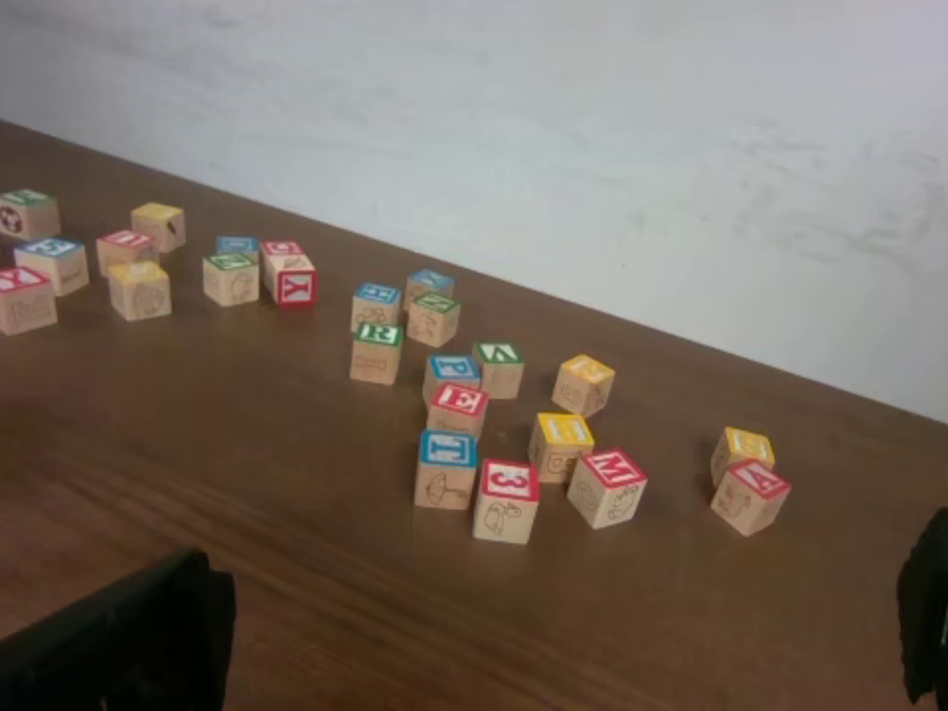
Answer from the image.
**Question:** If the image were flipped so that left becomes right, which side of the block at (508, 500) would the blue-faced cube at (52, 255) be on, left or right? Format: JSON
**Answer:** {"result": "right"}

**Question:** Which way, left or right in the camera view, would the blue-faced cube at (52, 255) need to slide to close the horizontal gap with the block at (508, 500)? Format: JSON
**Answer:** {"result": "right"}

